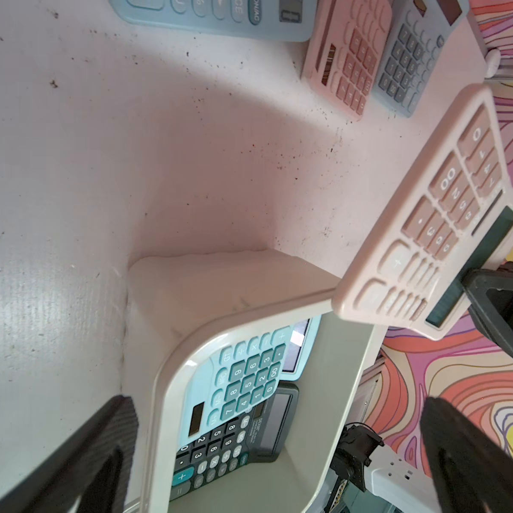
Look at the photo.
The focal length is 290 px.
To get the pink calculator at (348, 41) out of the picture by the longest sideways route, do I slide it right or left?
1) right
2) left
2)
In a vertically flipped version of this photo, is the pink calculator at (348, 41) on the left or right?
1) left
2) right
2)
